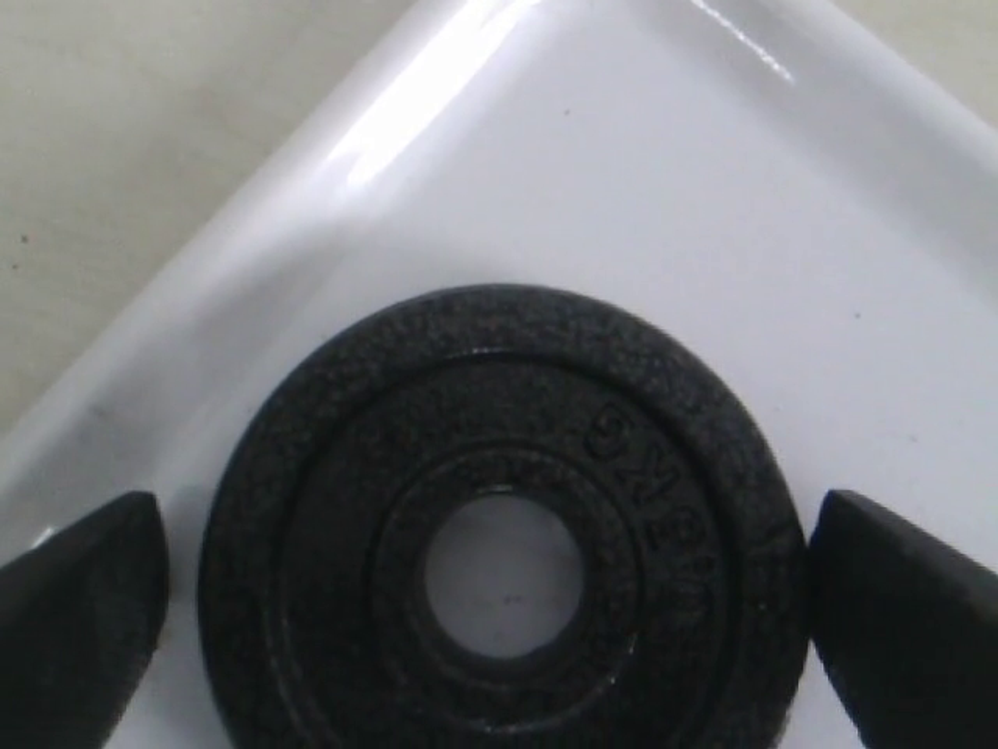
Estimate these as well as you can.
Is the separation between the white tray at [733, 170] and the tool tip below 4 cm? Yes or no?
no
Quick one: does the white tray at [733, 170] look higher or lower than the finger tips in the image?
higher
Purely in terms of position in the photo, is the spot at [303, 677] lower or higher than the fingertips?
lower
